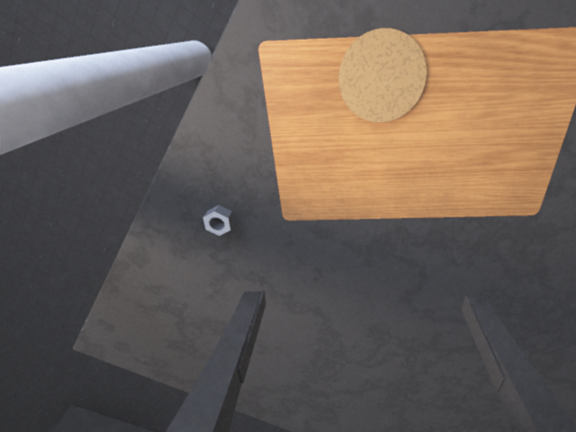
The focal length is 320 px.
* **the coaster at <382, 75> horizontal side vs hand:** right
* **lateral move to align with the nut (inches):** 6.9 to the left
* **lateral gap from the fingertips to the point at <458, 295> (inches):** 6.8 to the right
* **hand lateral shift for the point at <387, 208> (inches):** 2.0 to the right
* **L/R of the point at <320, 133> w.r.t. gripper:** left
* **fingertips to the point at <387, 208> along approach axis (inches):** 10.7
